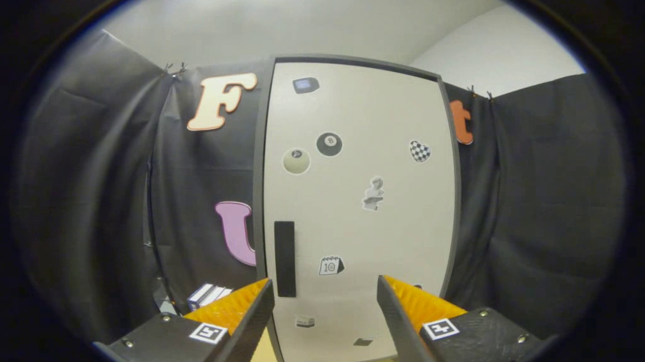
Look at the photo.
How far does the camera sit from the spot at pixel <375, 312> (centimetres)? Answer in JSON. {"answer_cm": 31.0}
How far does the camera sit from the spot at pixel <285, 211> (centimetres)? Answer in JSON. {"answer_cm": 31.5}
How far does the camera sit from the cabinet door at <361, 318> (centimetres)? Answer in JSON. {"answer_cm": 30.7}
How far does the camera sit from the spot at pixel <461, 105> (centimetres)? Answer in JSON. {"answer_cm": 88.1}
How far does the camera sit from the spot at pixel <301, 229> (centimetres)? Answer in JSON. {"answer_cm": 31.3}
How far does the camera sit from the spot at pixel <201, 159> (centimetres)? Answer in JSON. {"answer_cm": 71.5}
